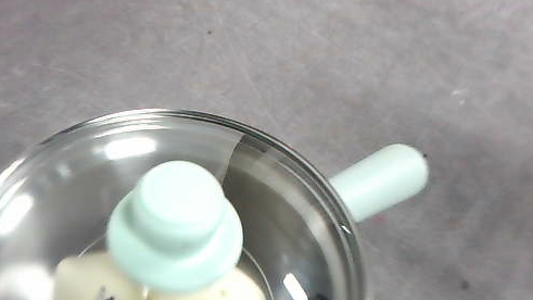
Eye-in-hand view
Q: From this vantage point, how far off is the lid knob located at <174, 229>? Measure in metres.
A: Approx. 0.157 metres.
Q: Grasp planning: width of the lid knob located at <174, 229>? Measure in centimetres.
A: Approx. 4.5 centimetres.
